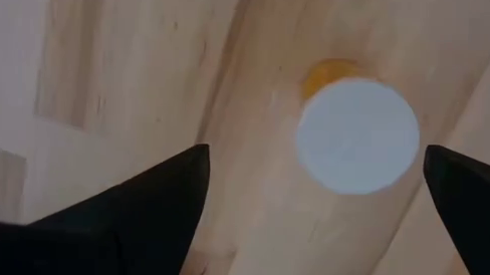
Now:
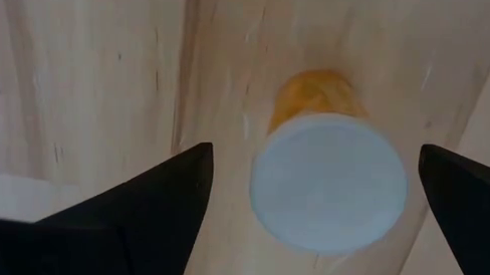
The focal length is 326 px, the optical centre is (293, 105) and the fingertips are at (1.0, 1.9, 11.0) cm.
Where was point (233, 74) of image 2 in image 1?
[269, 55]
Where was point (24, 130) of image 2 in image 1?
[74, 80]
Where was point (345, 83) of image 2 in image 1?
[363, 72]
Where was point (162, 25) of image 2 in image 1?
[217, 4]
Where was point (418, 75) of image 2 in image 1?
[422, 74]
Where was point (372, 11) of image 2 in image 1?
[391, 16]
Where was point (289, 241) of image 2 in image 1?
[320, 179]
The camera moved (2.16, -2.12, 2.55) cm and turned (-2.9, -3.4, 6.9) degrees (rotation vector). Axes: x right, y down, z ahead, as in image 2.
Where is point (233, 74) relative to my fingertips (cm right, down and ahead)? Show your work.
In image 1: (269, 55)
Lens distortion: small
With the camera's turn undone = (269, 55) rotated by (2.9, 3.4, -6.9) degrees = (281, 40)
Shift in x = 281 − 233 = 48 px
Pixels from centre = 281 − 293 = -12 px
Depth = (focal length × move right − pixels from centre × move ahead) ÷ shift = (326 × 2.16 − (-12) × 2.55) ÷ 48 = (704.16 − (-30.6)) ÷ 48 = 734.76 ÷ 48 = 15.3 cm
Right of the camera = (x − centre x) × depth ÷ focal length = (233 − 293) × 15.3 ÷ 326 = -2.8 cm
Down from the camera = (y − centre y) × depth ÷ focal length = (74 − 105) × 15.3 ÷ 326 = -1.5 cm
Offset = (right, down, depth) − fingertips = (-2.8, -1.5, 15.3) − (1.0, 1.9, 11.0) = (-3.8, -3.4, 4.3) cm
Is that point where the fingertips would close? no
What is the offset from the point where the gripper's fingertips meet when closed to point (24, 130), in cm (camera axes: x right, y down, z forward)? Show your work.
In image 1: (74, 80)
Lens distortion: small
With the camera's turn undone = (74, 80) rotated by (2.9, 3.4, -6.9) degrees = (98, 89)
Shift in x = 98 − 24 = 74 px
Pixels from centre = 98 − 293 = -195 px
Depth = (focal length × move right − pixels from centre × move ahead) ÷ shift = (326 × 2.16 − (-195) × 2.55) ÷ 74 = (704.16 − (-497.25)) ÷ 74 = 1201.41 ÷ 74 = 16.2 cm
Right of the camera = (x − centre x) × depth ÷ focal length = (24 − 293) × 16.2 ÷ 326 = -13.4 cm
Down from the camera = (y − centre y) × depth ÷ focal length = (130 − 105) × 16.2 ÷ 326 = 1.2 cm
Offset = (right, down, depth) − fingertips = (-13.4, 1.2, 16.2) − (1.0, 1.9, 11.0) = (-14.4, -0.7, 5.2) cm
Is that point where the fingertips would close? no
